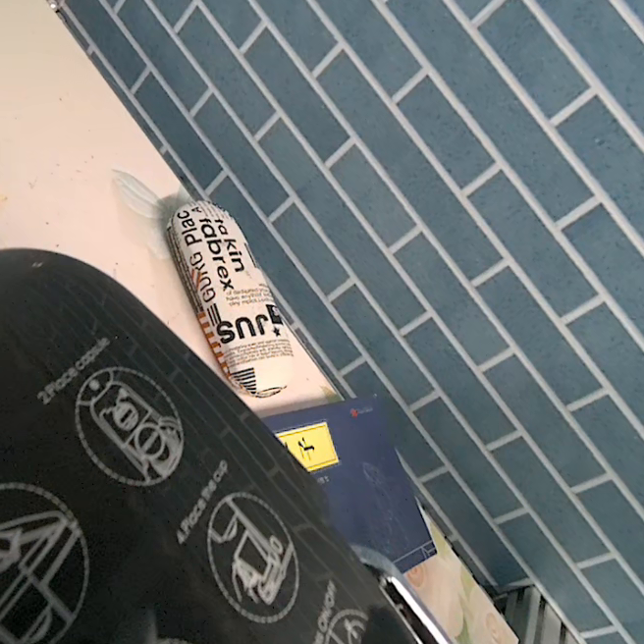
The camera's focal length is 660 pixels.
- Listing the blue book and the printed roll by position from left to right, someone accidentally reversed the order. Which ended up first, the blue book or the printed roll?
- the blue book
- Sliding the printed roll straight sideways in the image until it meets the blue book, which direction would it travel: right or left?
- right
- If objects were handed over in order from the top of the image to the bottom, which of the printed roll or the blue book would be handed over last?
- the blue book
